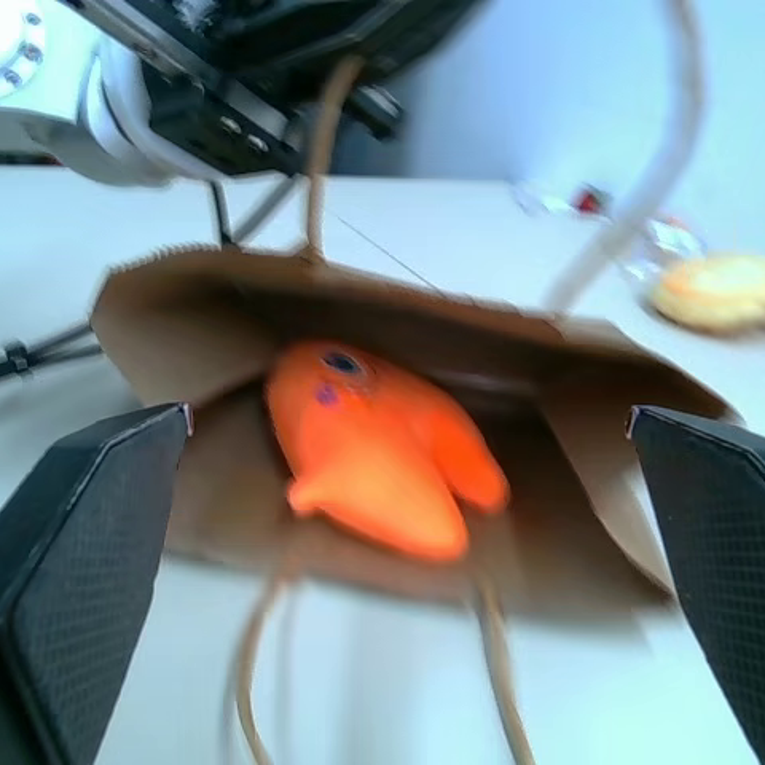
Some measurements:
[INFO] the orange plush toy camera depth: 0.240 meters.
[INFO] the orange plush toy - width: 0.105 meters.
